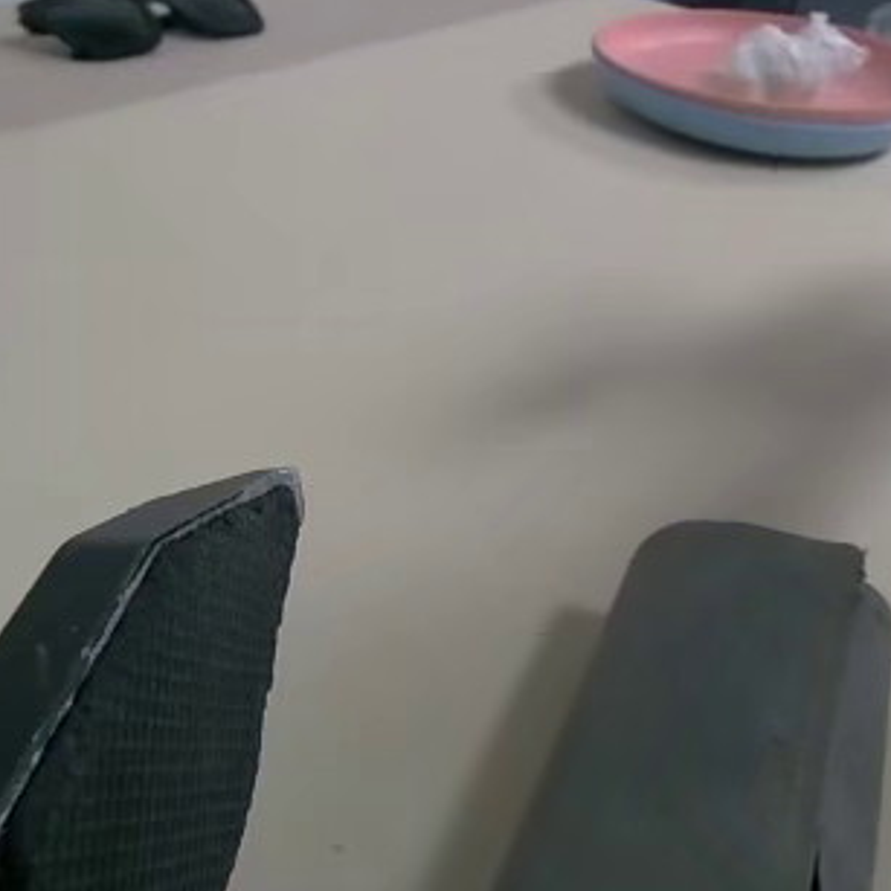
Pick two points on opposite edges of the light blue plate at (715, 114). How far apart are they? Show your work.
Real size ≈ 14.7 cm
Edge pixels: (610, 94), (890, 148)
Apparent size = √((890 − 610)² + (148 − 94)²) = 285 px
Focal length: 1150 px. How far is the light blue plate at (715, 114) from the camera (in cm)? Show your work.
Depth = focal length × real size ÷ apparent size = 1150 × 14.7 ÷ 285 = 59.3 cm
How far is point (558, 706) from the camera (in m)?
0.234
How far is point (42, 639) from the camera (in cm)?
6.8
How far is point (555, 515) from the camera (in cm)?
29.5
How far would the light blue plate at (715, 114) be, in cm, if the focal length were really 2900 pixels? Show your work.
Depth = focal length × real size ÷ apparent size = 2900 × 14.7 ÷ 285 = 149.6 cm
